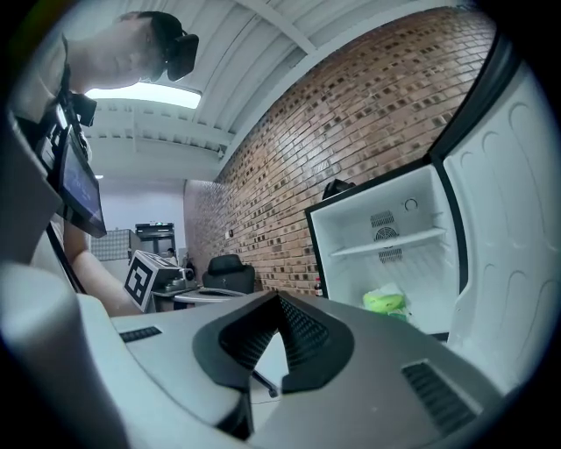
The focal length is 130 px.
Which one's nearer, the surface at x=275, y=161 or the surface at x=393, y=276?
surface at x=393, y=276
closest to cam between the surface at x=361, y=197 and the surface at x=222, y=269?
surface at x=361, y=197
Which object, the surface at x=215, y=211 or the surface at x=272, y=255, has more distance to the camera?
surface at x=215, y=211
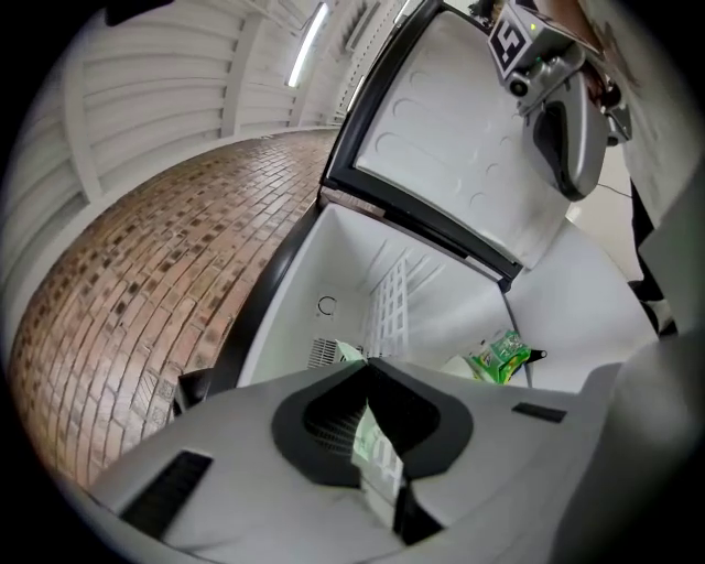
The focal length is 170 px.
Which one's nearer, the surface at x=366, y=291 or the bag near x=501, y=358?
bag near x=501, y=358
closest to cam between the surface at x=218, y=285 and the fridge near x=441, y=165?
fridge near x=441, y=165
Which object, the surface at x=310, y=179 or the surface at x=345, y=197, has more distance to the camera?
surface at x=310, y=179
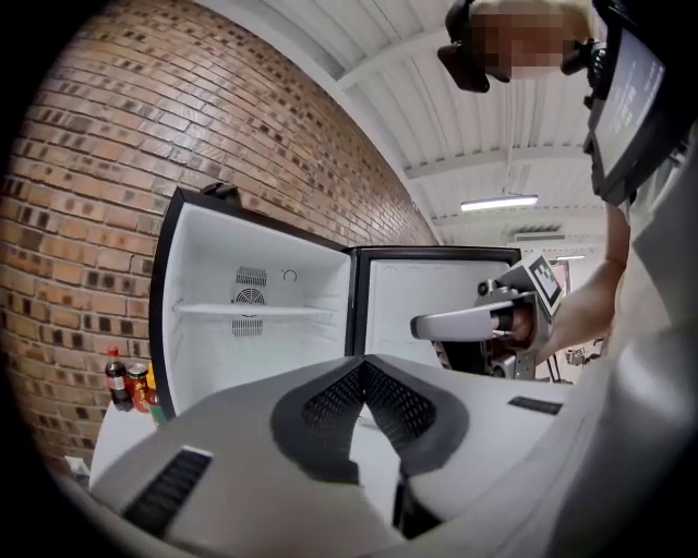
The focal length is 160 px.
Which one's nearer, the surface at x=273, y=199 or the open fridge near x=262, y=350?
open fridge near x=262, y=350
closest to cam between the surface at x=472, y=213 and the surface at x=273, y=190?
surface at x=273, y=190
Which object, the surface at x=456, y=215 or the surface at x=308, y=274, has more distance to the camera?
surface at x=456, y=215
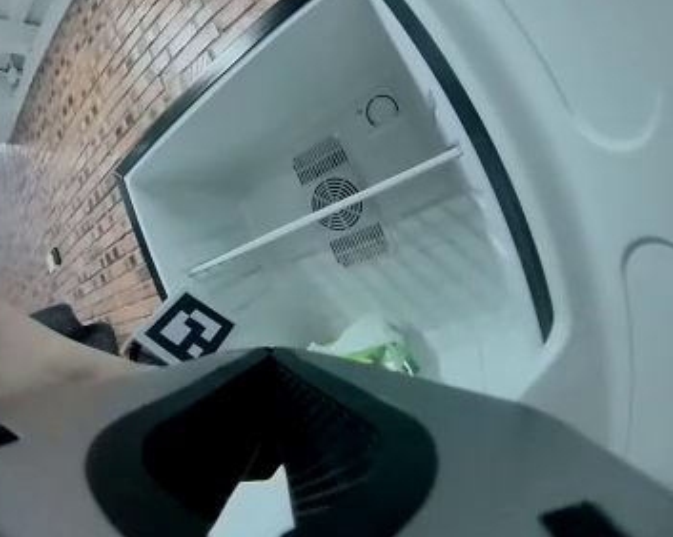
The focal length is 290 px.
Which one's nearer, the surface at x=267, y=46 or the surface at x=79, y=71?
surface at x=267, y=46
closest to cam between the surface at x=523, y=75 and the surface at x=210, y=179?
surface at x=523, y=75
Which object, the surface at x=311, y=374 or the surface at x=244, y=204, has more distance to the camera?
surface at x=244, y=204
